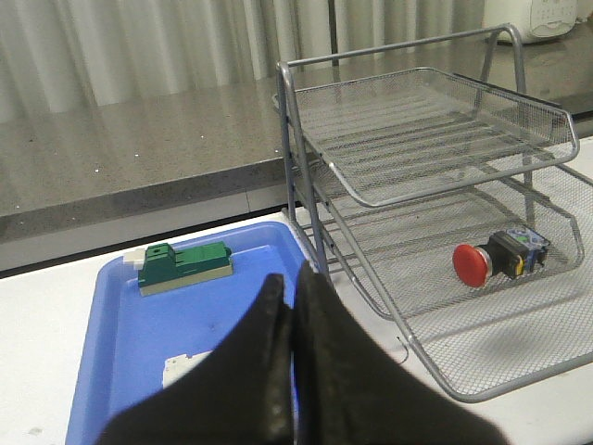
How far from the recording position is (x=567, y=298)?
0.50 metres

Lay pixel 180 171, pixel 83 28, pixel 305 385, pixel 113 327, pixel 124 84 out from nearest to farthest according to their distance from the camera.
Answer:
pixel 305 385 < pixel 113 327 < pixel 180 171 < pixel 83 28 < pixel 124 84

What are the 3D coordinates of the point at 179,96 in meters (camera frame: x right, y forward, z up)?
(-0.314, 1.214, 0.279)

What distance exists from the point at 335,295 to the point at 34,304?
62.9cm

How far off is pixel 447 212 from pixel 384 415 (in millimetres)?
639

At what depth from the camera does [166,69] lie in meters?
1.23

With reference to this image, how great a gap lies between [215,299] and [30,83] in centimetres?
94.0

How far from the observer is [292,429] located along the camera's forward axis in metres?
0.06

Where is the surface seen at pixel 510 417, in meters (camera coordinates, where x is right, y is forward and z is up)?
(0.178, 0.381, -0.179)

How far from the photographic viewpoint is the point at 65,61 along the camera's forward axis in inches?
46.65

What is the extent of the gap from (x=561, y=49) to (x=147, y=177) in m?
1.07

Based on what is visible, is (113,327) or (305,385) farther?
(113,327)

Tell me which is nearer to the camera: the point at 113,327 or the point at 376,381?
the point at 376,381

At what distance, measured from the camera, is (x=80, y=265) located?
2.233ft

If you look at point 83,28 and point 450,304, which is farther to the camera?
point 83,28

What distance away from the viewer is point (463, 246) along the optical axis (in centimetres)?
40.0

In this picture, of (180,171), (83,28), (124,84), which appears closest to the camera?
(180,171)

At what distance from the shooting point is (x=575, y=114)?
2.753ft

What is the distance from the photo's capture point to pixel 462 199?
693mm

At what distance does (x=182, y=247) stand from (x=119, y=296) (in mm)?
101

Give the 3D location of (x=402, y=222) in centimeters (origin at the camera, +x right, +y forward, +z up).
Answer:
(15.2, 65.6, -2.9)

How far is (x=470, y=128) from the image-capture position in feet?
1.82

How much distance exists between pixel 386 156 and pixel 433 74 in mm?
268
